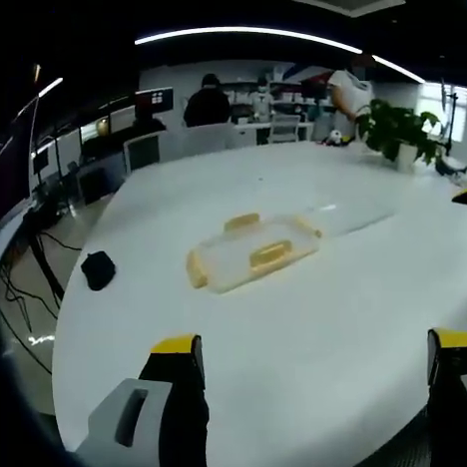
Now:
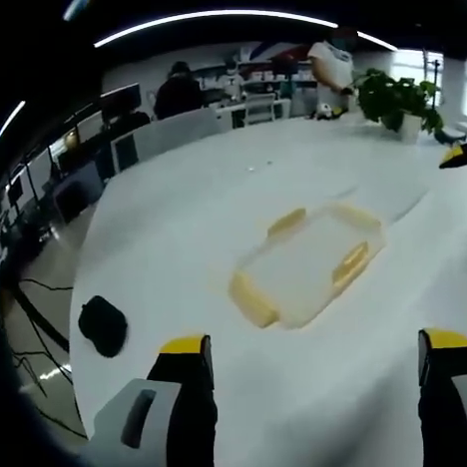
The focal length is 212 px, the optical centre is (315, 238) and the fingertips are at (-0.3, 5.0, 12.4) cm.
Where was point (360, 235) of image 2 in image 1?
[292, 238]
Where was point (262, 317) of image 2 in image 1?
[196, 281]
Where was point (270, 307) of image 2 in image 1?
[203, 273]
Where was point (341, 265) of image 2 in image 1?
[257, 254]
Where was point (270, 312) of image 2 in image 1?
[201, 278]
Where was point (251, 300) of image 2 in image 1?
[195, 269]
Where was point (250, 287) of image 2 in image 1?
[197, 261]
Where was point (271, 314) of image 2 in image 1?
[202, 280]
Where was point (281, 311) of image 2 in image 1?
[209, 279]
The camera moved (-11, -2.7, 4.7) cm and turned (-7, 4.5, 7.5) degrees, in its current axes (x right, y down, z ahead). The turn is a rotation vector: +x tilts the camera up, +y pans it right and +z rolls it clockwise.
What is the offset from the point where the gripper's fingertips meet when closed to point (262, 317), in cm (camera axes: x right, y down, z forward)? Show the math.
In image 1: (196, 281)
Lens distortion: too large to triangulate
Depth ≈ 17.8 cm
Right of the camera ≈ -4.7 cm
Down from the camera ≈ 7.2 cm
Offset = (right, down, depth) - fingertips = (-4.7, 7.2, 17.8) - (-0.3, 5.0, 12.4) = (-4.4, 2.2, 5.4) cm
Between the fingers? no
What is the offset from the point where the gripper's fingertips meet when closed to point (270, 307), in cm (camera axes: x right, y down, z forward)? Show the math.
In image 1: (203, 273)
Lens distortion: too large to triangulate
Depth ≈ 18.1 cm
Right of the camera ≈ -4.1 cm
Down from the camera ≈ 6.2 cm
Offset = (right, down, depth) - fingertips = (-4.1, 6.2, 18.1) - (-0.3, 5.0, 12.4) = (-3.8, 1.2, 5.7) cm
Between the fingers? no
